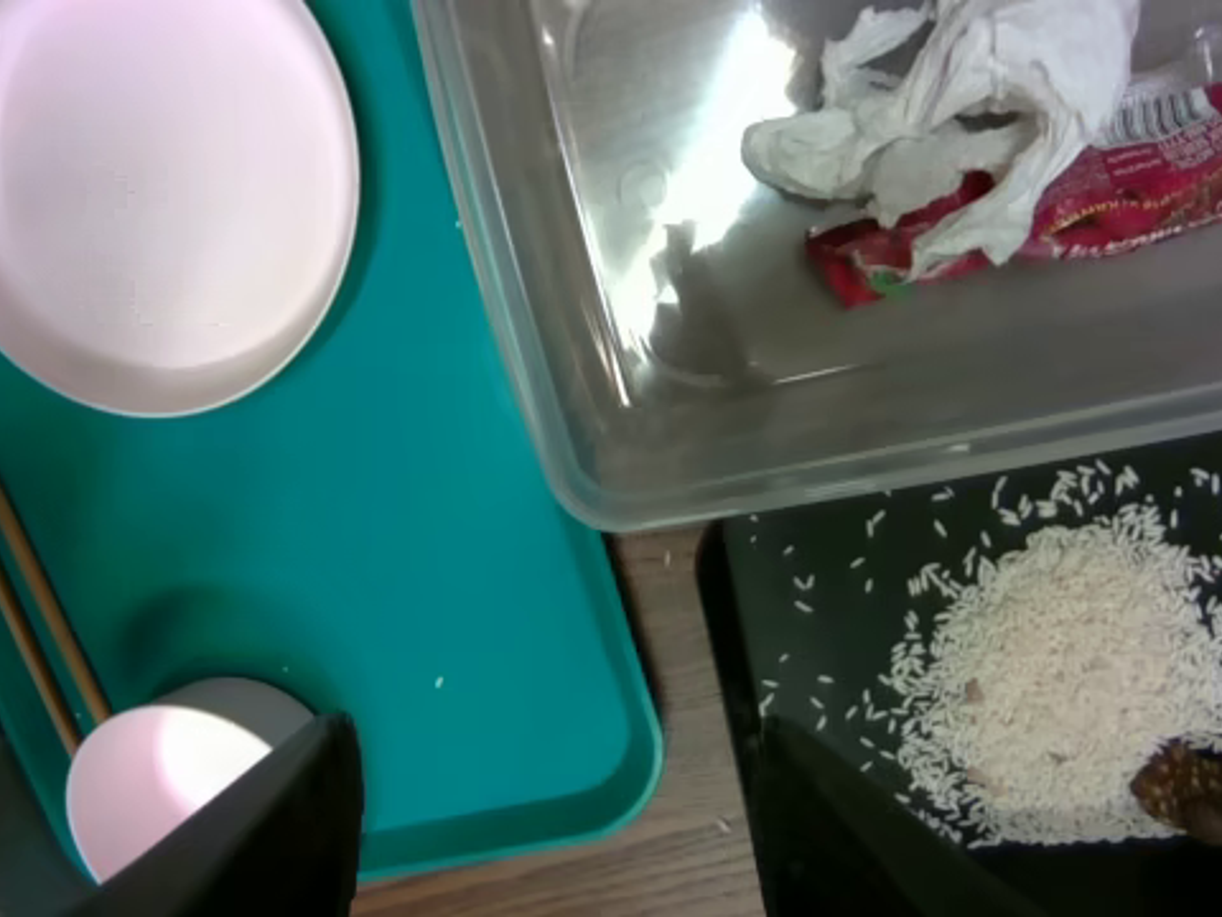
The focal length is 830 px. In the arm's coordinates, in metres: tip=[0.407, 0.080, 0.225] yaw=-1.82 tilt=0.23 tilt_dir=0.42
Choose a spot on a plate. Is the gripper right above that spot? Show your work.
Plate: at (133, 126)
Spot straight below the gripper: (644, 406)
Error right in the image ≈ -0.198 m
Error up in the image ≈ 0.102 m
Image right, in the arm's axes = (cos(yaw), sin(yaw)) = (cos(-1.82), sin(-1.82)) = (-0.247, -0.969)
Image up, in the arm's axes = (-sin(yaw), cos(yaw)) = (0.969, -0.247)
Move = error right × image right + error up × image up = -0.198 × (-0.247, -0.969) + 0.102 × (0.969, -0.247) = (0.148, 0.167) m
Goal = tip + move = (0.407, 0.080) + (0.148, 0.167) = (0.555, 0.247) m
Distance to move = √(0.148² + 0.167²) = 0.223 m
Lined up (within 0.02 m)? 0.223 ≥ 0.02, so no
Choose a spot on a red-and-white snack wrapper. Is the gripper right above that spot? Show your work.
Red-and-white snack wrapper: at (1202, 151)
Spot straight below the gripper: (644, 406)
Error right in the image ≈ 0.161 m
Error up in the image ≈ 0.085 m
Image right, in the arm's axes = (cos(yaw), sin(yaw)) = (cos(-1.82), sin(-1.82)) = (-0.247, -0.969)
Image up, in the arm's axes = (-sin(yaw), cos(yaw)) = (0.969, -0.247)
Move = error right × image right + error up × image up = 0.161 × (-0.247, -0.969) + 0.085 × (0.969, -0.247) = (0.043, -0.177) m
Goal = tip + move = (0.407, 0.080) + (0.043, -0.177) = (0.450, -0.097) m
Distance to move = √(0.043² + (-0.177)²) = 0.182 m
Lined up (within 0.02 m)? 0.182 ≥ 0.02, so no
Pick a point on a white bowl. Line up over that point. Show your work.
White bowl: at (161, 760)
Spot straight below the gripper: (644, 406)
Error right in the image ≈ -0.211 m
Error up in the image ≈ -0.167 m
Image right, in the arm's axes = (cos(yaw), sin(yaw)) = (cos(-1.82), sin(-1.82)) = (-0.247, -0.969)
Image up, in the arm's axes = (-sin(yaw), cos(yaw)) = (0.969, -0.247)
Move = error right × image right + error up × image up = -0.211 × (-0.247, -0.969) + (-0.167) × (0.969, -0.247) = (-0.110, 0.246) m
Goal = tip + move = (0.407, 0.080) + (-0.110, 0.246) = (0.297, 0.326) m
Distance to move = √((-0.110)² + 0.246²) = 0.269 m
Lined up before moving (within 0.02 m)? 0.269 ≥ 0.02, so no
